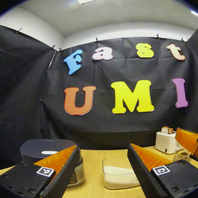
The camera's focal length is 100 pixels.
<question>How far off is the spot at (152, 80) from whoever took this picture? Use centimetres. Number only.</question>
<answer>70.1</answer>
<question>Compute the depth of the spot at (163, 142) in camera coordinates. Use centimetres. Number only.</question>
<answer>47.1</answer>
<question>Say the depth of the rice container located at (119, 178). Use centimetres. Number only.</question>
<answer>22.1</answer>
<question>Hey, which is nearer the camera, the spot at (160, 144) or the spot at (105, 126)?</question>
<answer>spot at (160, 144)</answer>
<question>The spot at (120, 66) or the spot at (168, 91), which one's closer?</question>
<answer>spot at (168, 91)</answer>
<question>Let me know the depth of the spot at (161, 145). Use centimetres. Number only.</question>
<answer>48.6</answer>
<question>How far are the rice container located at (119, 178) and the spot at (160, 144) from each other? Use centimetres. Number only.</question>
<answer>45.0</answer>
